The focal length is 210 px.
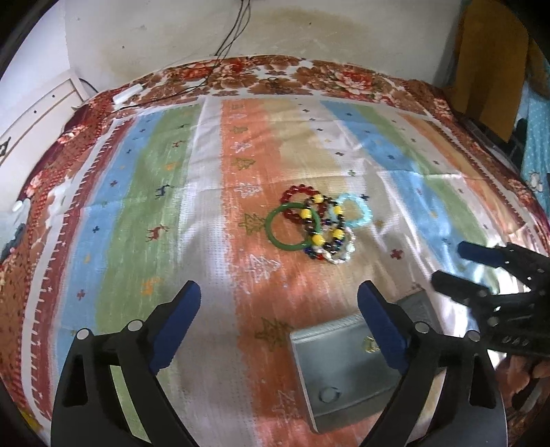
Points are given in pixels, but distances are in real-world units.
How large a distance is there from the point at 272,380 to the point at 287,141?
1.367 ft

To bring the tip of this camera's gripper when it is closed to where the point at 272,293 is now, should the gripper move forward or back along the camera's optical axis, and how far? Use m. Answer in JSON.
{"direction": "forward", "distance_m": 0.097}

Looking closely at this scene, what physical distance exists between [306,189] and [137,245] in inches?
10.47

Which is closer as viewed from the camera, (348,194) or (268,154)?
(348,194)

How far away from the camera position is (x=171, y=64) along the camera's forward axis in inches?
25.76

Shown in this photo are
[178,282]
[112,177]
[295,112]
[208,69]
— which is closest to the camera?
[178,282]

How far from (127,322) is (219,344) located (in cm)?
11.8

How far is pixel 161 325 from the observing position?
0.071 m

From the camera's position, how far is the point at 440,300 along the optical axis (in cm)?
21.1

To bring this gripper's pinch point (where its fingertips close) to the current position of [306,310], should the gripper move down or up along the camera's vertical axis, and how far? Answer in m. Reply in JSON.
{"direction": "down", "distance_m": 0.057}

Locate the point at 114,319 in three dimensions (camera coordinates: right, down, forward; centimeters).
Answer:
(-19.9, 11.2, 17.9)

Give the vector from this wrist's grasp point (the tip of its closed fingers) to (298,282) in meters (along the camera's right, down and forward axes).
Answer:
(0.023, 0.029, 0.108)

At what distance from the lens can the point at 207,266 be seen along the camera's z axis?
0.789 feet

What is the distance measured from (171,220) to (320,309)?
0.233 metres

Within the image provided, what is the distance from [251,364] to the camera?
0.177 metres

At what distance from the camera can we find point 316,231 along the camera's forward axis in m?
0.269

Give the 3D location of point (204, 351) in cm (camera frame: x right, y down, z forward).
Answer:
(-7.5, 12.7, 17.8)

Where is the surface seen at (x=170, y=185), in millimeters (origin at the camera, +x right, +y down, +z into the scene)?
(-183, -71, 320)

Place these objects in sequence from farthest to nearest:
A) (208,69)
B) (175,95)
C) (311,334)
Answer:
(208,69) → (175,95) → (311,334)

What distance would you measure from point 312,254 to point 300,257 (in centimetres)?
1.5

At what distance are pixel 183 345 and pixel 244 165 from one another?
30.2cm

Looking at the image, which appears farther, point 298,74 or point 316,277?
point 298,74

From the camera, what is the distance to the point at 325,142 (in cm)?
42.6

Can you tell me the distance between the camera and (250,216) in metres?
0.296

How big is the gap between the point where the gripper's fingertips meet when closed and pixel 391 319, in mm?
74

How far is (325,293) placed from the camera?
0.759ft
